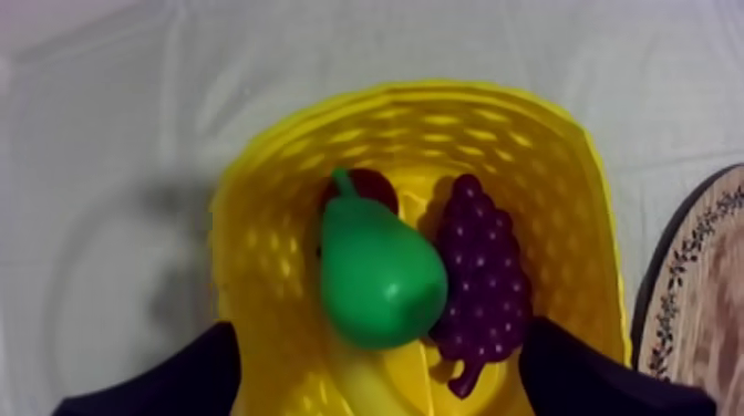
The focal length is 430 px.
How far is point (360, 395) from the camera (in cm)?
25.2
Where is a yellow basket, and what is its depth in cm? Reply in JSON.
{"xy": [558, 188], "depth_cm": 21.4}
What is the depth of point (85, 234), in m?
0.318
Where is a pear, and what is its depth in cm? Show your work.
Pixel: (380, 281)
Endpoints: (320, 258), (442, 258)
Size in the image = 442 − 320 = 122 px
Real size ≈ 6.7 cm
Distance = focal length × real size ÷ size in the image = 430 × 6.7 ÷ 122 = 23.6 cm
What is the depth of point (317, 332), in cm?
25.5
